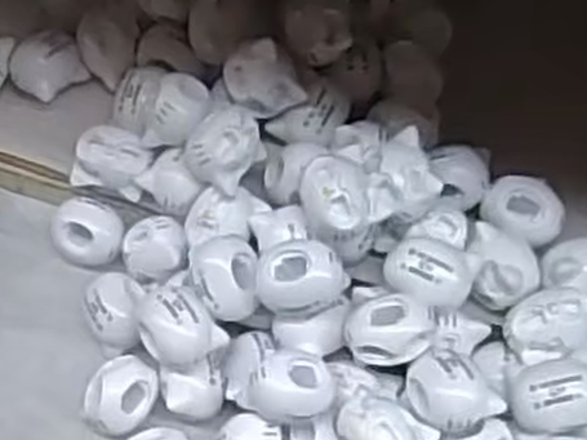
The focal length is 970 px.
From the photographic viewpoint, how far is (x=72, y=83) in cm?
34.7

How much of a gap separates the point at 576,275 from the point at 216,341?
0.368 feet

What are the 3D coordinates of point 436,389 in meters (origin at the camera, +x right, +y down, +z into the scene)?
(0.040, 0.049, 0.285)

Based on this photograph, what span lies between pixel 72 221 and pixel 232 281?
6.5 cm

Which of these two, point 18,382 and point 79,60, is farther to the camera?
point 79,60

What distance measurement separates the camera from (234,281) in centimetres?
29.3

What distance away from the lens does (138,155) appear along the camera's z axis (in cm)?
32.0

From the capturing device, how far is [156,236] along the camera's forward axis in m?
0.315

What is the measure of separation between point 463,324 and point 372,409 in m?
0.049

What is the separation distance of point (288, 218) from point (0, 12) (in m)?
0.135

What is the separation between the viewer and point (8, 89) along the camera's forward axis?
34.5cm

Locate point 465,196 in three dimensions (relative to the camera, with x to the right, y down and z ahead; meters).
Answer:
(0.053, -0.007, 0.329)

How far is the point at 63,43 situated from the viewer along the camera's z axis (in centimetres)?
34.2

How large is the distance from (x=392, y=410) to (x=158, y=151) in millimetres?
113

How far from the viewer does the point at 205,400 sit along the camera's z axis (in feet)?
0.969

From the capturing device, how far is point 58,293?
0.328 m

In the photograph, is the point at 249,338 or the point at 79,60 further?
the point at 79,60

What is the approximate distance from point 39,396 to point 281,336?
81 mm

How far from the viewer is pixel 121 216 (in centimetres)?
32.8

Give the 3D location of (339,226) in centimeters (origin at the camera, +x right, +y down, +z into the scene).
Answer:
(1.3, 0.2, 29.4)
